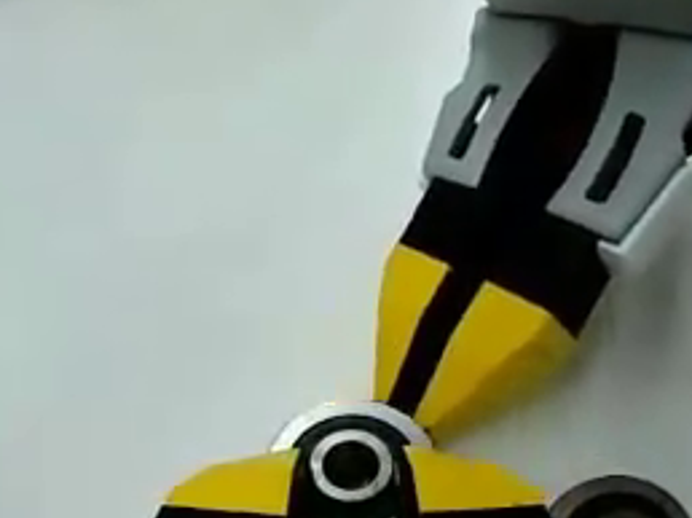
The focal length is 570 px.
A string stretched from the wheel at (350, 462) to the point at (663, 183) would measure 0.101 meters.
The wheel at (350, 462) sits 0.131 meters from the camera.
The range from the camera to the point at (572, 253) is 0.130 meters.
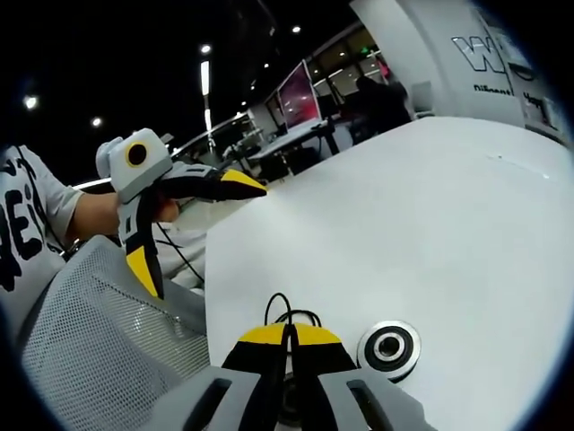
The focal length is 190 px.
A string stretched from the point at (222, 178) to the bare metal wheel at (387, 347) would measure 0.197 meters.
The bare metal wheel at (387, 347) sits 0.089 meters from the camera.
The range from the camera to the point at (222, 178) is 0.177 meters.
